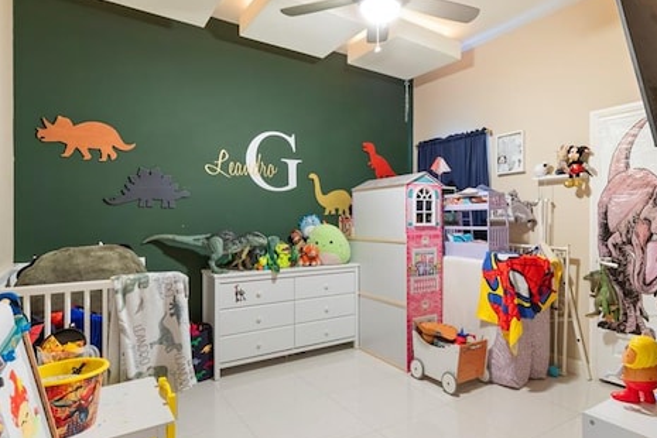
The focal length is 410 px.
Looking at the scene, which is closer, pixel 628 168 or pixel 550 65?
pixel 628 168

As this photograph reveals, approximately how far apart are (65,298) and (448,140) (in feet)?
10.8

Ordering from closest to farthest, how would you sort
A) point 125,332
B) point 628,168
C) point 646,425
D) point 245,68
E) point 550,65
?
point 646,425 < point 125,332 < point 628,168 < point 550,65 < point 245,68

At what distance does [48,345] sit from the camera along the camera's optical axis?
1.73 m

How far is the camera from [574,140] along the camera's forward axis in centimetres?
299

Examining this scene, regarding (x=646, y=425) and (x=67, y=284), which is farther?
(x=67, y=284)

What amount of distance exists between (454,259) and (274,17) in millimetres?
2309

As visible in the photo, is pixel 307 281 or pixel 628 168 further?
pixel 307 281

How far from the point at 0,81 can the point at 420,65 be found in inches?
124

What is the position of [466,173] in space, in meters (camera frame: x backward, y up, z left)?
(-3.78, 0.44, -1.33)

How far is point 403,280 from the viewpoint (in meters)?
3.27

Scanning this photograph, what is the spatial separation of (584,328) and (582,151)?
134cm

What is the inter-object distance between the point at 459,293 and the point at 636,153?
1595 mm

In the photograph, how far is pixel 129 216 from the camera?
3.42 m

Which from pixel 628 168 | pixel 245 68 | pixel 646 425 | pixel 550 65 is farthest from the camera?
pixel 245 68

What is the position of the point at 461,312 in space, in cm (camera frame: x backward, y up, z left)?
(-317, -74, -106)

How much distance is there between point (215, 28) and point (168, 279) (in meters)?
2.38

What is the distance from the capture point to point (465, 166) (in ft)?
12.5

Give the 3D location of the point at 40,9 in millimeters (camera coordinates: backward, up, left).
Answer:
(-3116, 1466, 1983)

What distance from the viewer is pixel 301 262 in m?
3.61

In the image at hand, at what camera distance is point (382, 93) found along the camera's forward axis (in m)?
4.50

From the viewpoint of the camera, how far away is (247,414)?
266 cm

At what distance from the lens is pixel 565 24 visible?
3.04 m
